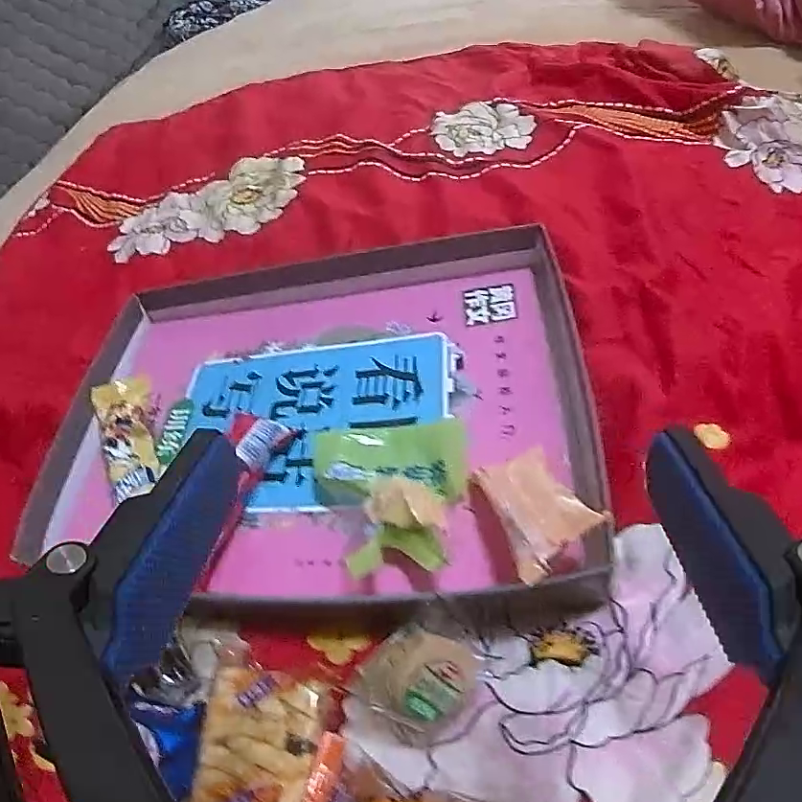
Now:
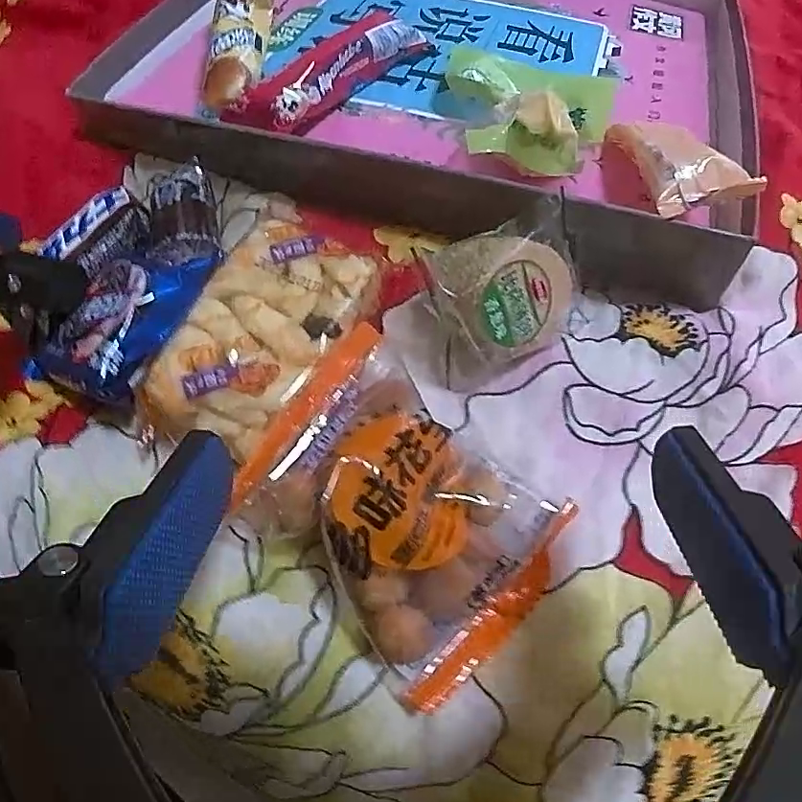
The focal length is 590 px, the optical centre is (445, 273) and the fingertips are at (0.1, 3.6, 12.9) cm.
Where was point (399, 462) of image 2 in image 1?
out of view
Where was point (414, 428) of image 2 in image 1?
out of view
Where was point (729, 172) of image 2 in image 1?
[575, 517]
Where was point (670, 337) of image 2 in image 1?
[573, 650]
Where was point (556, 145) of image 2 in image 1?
[425, 533]
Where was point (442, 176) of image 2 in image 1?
[340, 605]
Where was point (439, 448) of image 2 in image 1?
out of view
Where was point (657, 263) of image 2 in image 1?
[544, 593]
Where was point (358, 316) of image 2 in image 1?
[323, 729]
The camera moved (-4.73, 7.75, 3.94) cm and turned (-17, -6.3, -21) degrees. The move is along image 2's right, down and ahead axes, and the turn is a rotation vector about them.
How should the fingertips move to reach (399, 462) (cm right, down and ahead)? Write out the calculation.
Same point in image 1: out of view, so can't triangulate
Depth ≈ 13.8 cm
Right of the camera ≈ -1.1 cm
Down from the camera ≈ 4.6 cm
From the fingertips = (right, down, depth) - fingertips = (-1.1, 4.6, 13.8) - (0.1, 3.6, 12.9) = (-1.2, 1.0, 0.9) cm
Would the fingertips close on that exact spot? maybe
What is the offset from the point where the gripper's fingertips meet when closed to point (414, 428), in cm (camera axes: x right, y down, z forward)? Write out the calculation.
Same point in image 1: out of view, so can't triangulate
Depth ≈ 14.4 cm
Right of the camera = (x - centre x) · depth / focal length = (414 - 445) · 14.4 / 590 = -0.8 cm
Down from the camera = (y - centre y) · depth / focal length = (428 - 273) · 14.4 / 590 = 3.8 cm
From the fingertips = (right, down, depth) - fingertips = (-0.8, 3.8, 14.4) - (0.1, 3.6, 12.9) = (-0.9, 0.2, 1.5) cm
Would the fingertips close on that exact spot? maybe
